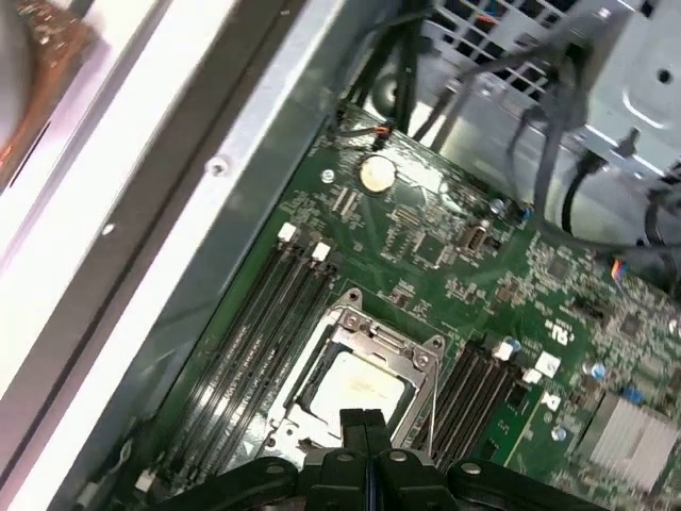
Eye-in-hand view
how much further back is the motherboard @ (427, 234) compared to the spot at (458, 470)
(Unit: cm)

13.8 cm

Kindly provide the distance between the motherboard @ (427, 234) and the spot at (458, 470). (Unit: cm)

15.5 cm

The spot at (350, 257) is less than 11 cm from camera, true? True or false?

False

